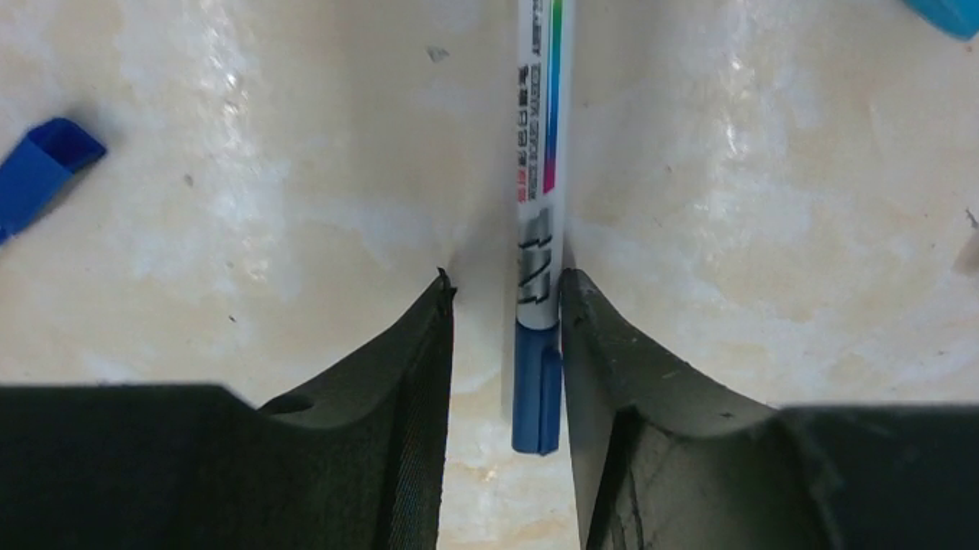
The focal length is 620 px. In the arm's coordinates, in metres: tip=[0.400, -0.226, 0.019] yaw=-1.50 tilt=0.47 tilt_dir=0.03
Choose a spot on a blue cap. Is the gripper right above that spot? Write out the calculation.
Blue cap: at (58, 147)
Spot straight below the gripper: (511, 285)
Offset right in the picture ≈ -0.094 m
Offset up in the picture ≈ 0.037 m
Picture right, in the arm's axes = (cos(yaw), sin(yaw)) = (cos(-1.50), sin(-1.50)) = (0.071, -0.997)
Picture up, in the arm's axes = (-sin(yaw), cos(yaw)) = (0.997, 0.071)
Move = offset right × picture right + offset up × picture up = -0.094 × (0.071, -0.997) + 0.037 × (0.997, 0.071) = (0.030, 0.096) m
Target = tip + move = (0.400, -0.226) + (0.030, 0.096) = (0.430, -0.130) m
Distance to move = √(0.030² + 0.096²) = 0.101 m
Lined up (within 0.02 m)? 0.101 ≥ 0.02, so no
